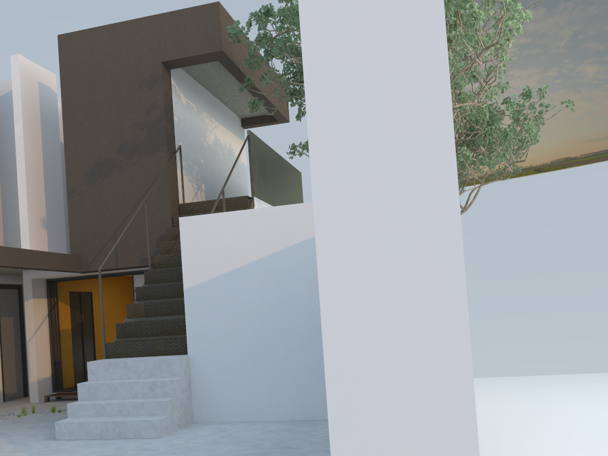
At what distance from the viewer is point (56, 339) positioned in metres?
10.2

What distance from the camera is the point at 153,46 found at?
30.8 feet

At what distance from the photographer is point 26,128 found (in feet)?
33.7

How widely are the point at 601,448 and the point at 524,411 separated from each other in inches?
104

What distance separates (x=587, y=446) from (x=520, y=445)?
30.3 inches

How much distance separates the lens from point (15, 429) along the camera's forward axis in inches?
264

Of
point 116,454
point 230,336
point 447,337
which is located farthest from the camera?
point 230,336

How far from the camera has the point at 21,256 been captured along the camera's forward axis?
806cm

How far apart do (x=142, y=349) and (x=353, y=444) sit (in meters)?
5.25

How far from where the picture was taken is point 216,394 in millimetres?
6279

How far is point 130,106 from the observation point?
9380 mm

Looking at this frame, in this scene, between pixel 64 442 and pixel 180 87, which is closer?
pixel 64 442

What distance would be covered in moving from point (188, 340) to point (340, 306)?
4729 mm

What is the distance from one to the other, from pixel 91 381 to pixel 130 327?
862mm

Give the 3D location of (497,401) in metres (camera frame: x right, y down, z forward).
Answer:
(3.51, 3.13, 10.60)

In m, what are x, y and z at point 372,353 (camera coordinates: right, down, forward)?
(0.23, 0.42, 1.96)

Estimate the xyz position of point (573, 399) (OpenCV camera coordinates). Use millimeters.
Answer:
(4737, 3002, 10272)

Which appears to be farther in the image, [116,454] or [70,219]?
[70,219]

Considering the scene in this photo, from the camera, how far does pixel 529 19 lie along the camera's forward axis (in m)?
8.57

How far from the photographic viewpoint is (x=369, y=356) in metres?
1.96

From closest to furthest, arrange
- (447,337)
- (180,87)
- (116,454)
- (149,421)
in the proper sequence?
1. (447,337)
2. (116,454)
3. (149,421)
4. (180,87)

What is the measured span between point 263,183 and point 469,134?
6445 mm

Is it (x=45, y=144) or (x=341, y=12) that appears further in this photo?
(x=45, y=144)
